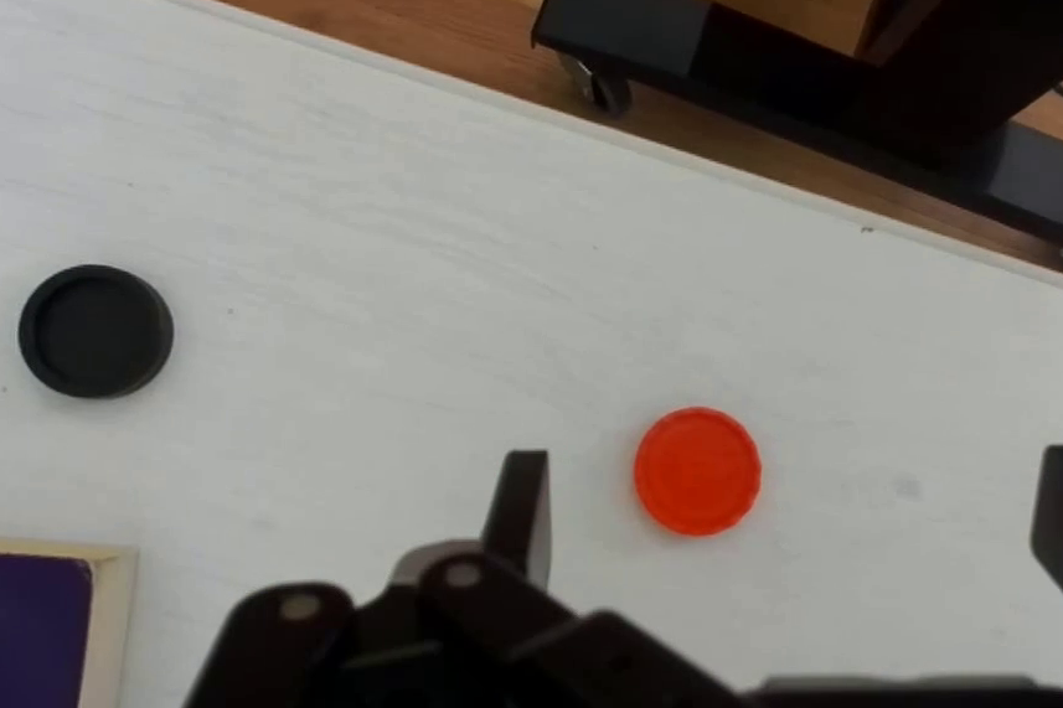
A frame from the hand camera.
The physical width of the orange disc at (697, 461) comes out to 32 mm.
